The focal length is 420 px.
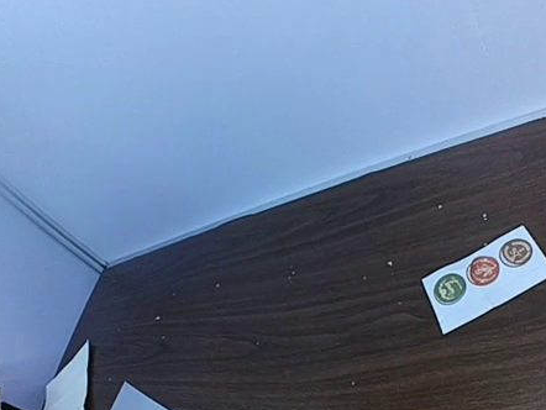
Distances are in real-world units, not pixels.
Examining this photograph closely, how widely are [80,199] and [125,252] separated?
0.573 ft

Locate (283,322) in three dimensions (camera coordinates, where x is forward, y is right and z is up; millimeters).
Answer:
(475, 11, -137)

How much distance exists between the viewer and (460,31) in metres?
0.41

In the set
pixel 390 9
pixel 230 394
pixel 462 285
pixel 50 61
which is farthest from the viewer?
pixel 50 61

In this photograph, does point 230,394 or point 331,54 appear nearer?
point 230,394

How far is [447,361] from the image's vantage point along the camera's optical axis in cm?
31.7

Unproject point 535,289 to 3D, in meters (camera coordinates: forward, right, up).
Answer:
(0.303, 0.223, -0.070)

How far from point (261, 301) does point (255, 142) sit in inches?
9.15

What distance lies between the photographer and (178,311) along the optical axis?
2.082 feet

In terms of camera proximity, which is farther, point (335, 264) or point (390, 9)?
point (335, 264)

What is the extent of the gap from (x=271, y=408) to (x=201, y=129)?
0.41 meters

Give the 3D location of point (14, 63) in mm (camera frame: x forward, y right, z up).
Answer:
(618, -458, 252)

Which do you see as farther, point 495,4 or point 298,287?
point 298,287

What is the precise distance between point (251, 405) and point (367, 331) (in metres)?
0.15

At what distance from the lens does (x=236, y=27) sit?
0.49 meters

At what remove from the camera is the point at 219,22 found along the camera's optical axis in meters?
0.49

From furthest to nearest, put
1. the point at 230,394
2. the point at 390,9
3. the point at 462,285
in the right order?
the point at 230,394 → the point at 390,9 → the point at 462,285

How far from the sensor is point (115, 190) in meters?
0.79

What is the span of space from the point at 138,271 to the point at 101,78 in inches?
16.00

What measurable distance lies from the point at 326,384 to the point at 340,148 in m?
0.33

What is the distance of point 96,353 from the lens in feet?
2.38

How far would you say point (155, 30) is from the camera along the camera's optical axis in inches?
20.44

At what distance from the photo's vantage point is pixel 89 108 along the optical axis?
0.65m
